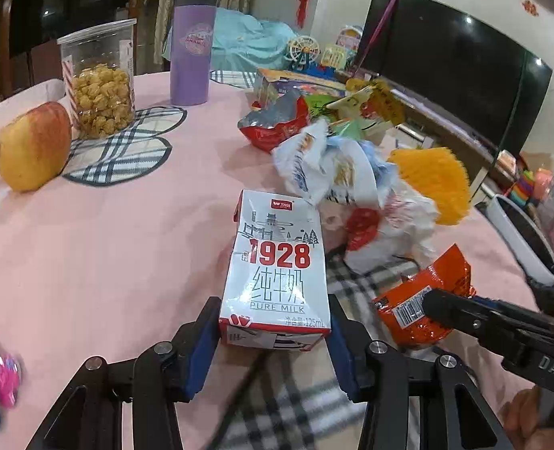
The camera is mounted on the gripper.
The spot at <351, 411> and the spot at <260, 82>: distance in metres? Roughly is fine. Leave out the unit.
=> 0.43
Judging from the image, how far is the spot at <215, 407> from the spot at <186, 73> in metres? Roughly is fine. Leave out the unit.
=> 0.38
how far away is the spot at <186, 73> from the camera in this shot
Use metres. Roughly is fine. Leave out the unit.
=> 0.29
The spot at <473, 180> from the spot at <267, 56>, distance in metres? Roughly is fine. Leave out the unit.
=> 1.56
